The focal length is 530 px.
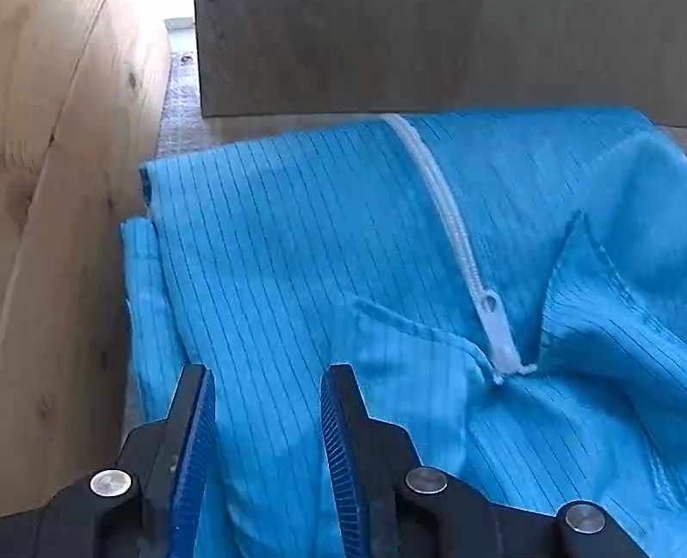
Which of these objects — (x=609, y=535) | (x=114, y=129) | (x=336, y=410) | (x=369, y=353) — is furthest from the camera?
(x=114, y=129)

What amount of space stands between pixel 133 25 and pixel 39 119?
0.154 m

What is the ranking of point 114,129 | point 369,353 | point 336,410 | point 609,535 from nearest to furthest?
point 609,535 → point 336,410 → point 369,353 → point 114,129

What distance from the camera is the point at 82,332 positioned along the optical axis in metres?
0.213

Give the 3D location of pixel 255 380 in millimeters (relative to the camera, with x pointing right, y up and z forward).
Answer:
(-32, -38, 193)

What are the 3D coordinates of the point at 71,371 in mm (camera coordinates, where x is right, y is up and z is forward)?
(-112, -41, 199)

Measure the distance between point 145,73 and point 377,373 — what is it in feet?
0.836

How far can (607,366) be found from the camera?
0.209 m

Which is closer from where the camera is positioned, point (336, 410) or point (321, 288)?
point (336, 410)

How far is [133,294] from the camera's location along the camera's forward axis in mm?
213

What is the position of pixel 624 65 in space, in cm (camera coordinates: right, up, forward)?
(23.6, 16.5, 36.5)

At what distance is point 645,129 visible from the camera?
274 mm

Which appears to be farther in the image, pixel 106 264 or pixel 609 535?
pixel 106 264

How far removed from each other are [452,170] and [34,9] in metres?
0.204

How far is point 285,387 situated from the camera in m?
0.193

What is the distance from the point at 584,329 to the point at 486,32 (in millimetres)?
223

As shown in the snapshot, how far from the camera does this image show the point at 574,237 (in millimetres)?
235

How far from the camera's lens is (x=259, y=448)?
7.15 inches

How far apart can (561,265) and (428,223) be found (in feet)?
0.215

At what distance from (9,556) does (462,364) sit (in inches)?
6.50

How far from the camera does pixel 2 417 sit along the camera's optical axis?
14.7 centimetres

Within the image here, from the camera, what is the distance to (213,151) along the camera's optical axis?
0.238 m

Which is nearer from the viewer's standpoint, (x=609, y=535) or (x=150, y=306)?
(x=609, y=535)
